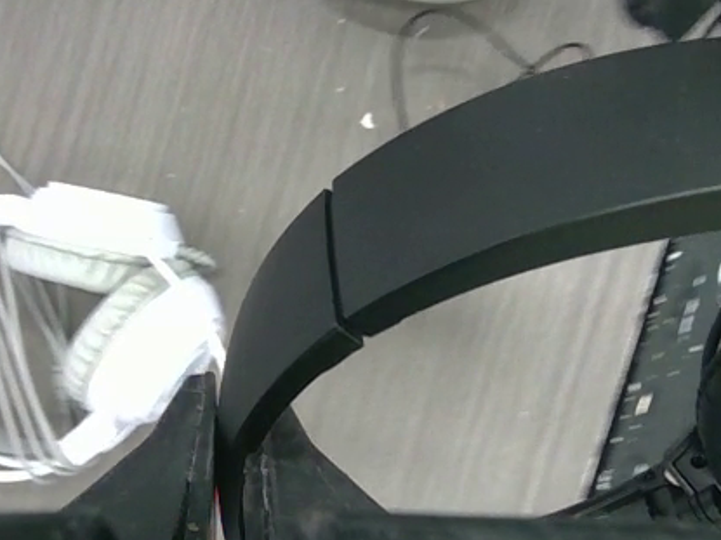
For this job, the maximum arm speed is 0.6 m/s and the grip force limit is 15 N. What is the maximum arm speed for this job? 0.6 m/s
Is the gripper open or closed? Nearly closed, around an object
Would you say the surface at [560, 388] or the black headset at [635, 143] is farther from the camera? surface at [560, 388]
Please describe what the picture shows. The picture shows a curved black headband held up close to the camera above a grey wood-grain surface, with white headphones on the left and part of a dark keyboard on the right.
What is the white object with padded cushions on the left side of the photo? It is a pair of white headphones.
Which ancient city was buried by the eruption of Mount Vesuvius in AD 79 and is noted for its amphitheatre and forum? The city was Pompeii.
